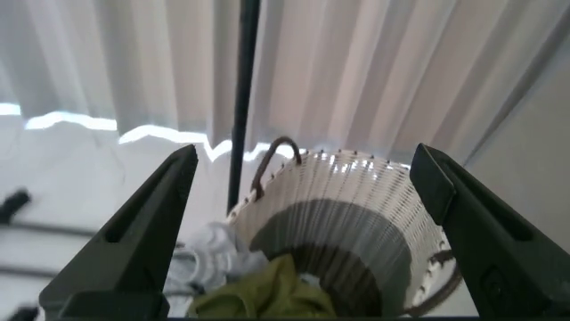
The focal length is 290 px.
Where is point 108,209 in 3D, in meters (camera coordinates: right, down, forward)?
(-0.590, 0.163, 0.963)

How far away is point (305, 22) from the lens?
1040mm

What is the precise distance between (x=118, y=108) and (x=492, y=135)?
4.859ft

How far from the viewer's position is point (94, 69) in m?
1.172

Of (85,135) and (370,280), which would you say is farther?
(85,135)

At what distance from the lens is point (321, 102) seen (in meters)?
1.222

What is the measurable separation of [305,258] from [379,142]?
0.709 metres

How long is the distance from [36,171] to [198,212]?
24.76 inches

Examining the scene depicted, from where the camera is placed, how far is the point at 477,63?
108.5cm

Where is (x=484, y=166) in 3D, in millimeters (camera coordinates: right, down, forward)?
(735, 20, 1032)

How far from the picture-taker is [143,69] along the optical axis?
1.166 m

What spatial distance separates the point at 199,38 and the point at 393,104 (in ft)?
2.657

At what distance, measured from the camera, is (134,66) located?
1.158 meters

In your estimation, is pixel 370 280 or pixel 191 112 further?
pixel 191 112

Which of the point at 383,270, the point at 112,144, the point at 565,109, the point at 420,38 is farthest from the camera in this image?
the point at 112,144

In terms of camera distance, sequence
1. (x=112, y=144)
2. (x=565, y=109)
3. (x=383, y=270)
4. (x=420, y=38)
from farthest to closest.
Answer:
(x=112, y=144), (x=420, y=38), (x=565, y=109), (x=383, y=270)

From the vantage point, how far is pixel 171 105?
1.238 meters

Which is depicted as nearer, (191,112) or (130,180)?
(130,180)

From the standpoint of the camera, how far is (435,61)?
1.083m

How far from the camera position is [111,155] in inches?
46.38

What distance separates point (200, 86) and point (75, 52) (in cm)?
50.6

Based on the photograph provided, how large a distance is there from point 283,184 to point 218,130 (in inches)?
29.43

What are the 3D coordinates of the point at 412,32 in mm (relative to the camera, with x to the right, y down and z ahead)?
(474, -466, 1037)
